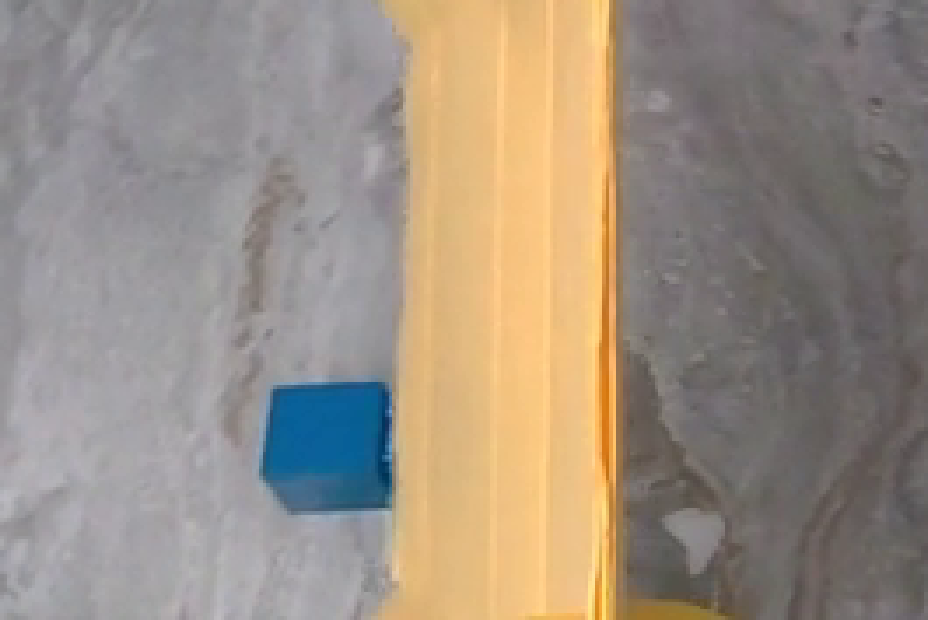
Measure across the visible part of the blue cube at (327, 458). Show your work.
True size: about 4.2 cm
Endpoints: (327, 387), (327, 513)
Size in pixels = 513 - 387 = 126 px
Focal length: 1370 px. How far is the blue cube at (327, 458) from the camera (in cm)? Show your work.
Depth = focal length * true size / size in pixels = 1370 * 4.2 / 126 = 45.7 cm
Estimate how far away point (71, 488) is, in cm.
47.4
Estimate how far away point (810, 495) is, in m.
0.440
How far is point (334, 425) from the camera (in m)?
0.440
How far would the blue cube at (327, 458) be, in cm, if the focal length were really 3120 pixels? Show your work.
Depth = focal length * true size / size in pixels = 3120 * 4.2 / 126 = 104.0 cm
